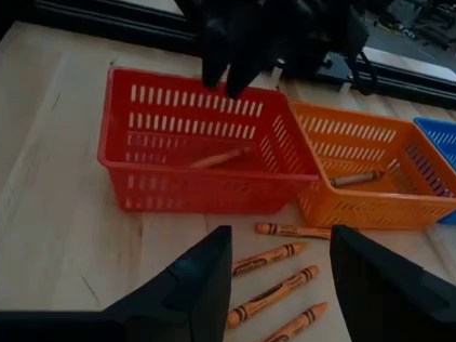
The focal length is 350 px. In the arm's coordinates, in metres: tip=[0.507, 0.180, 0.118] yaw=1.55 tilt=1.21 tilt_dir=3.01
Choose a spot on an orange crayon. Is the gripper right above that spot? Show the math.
Orange crayon: pixel (281, 290)
Going straight down, the gripper lands: below the picture
Offset right in the picture ≈ 0.048 m
Offset up in the picture ≈ 0.059 m
Picture right, in the arm's axes = (cos(yaw), sin(yaw)) = (cos(1.55), sin(1.55)) = (0.021, 1.000)
Picture up, in the arm's axes = (-sin(yaw), cos(yaw)) = (-1.000, 0.021)
Move = offset right × picture right + offset up × picture up = 0.048 × (0.021, 1.000) + 0.059 × (-1.000, 0.021) = (-0.058, 0.049) m
Target = tip + move = (0.507, 0.180) + (-0.058, 0.049) = (0.449, 0.229) m
Length of the move = √((-0.058)² + 0.049²) = 0.076 m
Lined up (within 0.02 m)? 0.076 ≥ 0.02, so no
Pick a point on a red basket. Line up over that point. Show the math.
Red basket: pixel (173, 123)
Going straight down, the gripper lands: below the picture
Offset right in the picture ≈ -0.051 m
Offset up in the picture ≈ 0.199 m
Picture right, in the arm's axes = (cos(yaw), sin(yaw)) = (cos(1.55), sin(1.55)) = (0.021, 1.000)
Picture up, in the arm's axes = (-sin(yaw), cos(yaw)) = (-1.000, 0.021)
Move = offset right × picture right + offset up × picture up = -0.051 × (0.021, 1.000) + 0.199 × (-1.000, 0.021) = (-0.200, -0.047) m
Target = tip + move = (0.507, 0.180) + (-0.200, -0.047) = (0.307, 0.133) m
Length of the move = √((-0.200)² + (-0.047)²) = 0.205 m
Lined up already (within 0.02 m)? 0.205 ≥ 0.02, so no
